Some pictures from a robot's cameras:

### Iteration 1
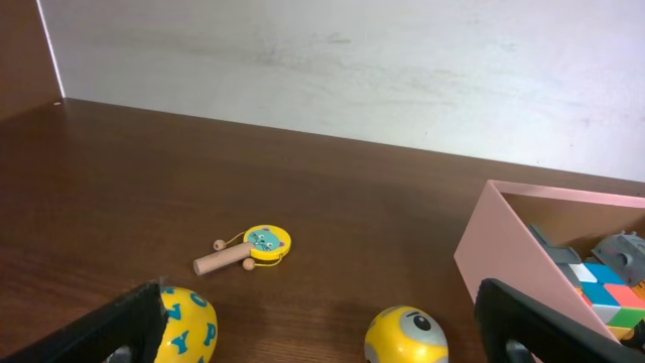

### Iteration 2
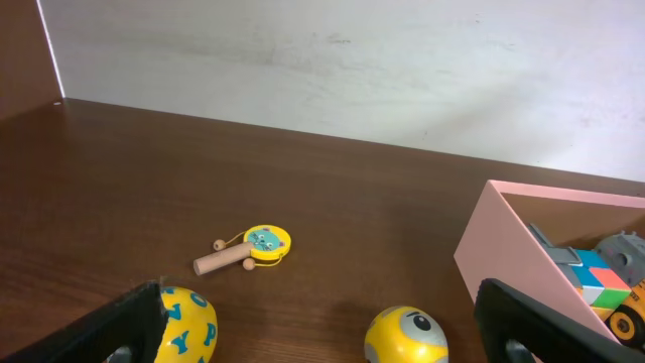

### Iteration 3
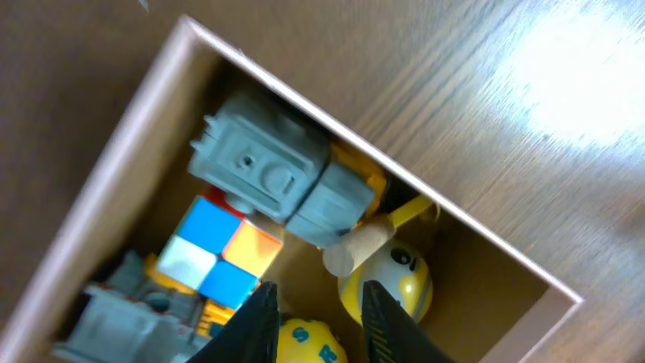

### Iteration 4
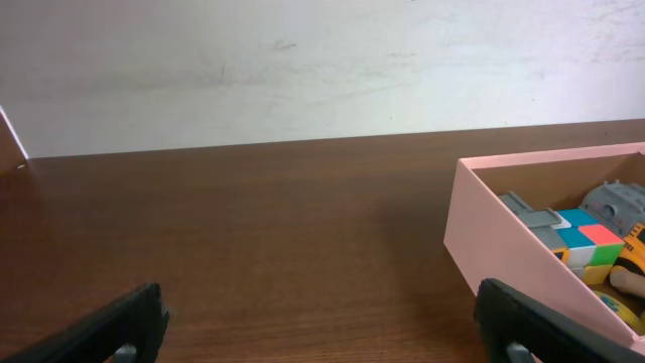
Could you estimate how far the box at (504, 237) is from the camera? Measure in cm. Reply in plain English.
The camera is 24.8 centimeters from the box at (504, 237).
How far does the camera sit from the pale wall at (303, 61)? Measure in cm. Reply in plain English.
Maybe 56.1 centimeters.
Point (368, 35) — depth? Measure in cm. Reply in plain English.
The depth is 54.5 centimeters.
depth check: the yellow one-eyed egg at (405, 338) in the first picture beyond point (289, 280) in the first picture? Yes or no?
No
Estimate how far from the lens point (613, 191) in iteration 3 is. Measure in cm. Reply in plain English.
Depth: 24.2 centimeters.
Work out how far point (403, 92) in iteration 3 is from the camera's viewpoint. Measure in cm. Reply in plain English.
It's 20.9 centimeters away.
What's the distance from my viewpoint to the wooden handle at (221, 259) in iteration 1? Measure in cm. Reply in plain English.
30.9 centimeters, roughly.
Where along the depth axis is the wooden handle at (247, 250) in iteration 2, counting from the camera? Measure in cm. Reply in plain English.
Around 32.4 centimeters.
